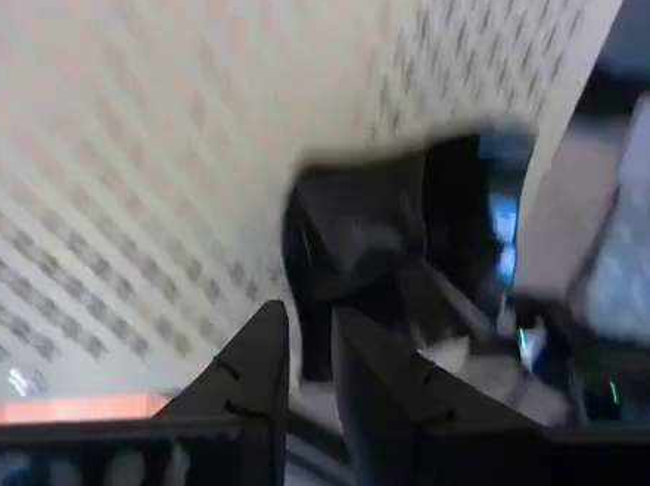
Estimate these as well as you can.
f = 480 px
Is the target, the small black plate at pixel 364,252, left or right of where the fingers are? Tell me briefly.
Right for the small black plate at pixel 364,252.

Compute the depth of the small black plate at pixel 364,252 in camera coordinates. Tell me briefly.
About 151mm.

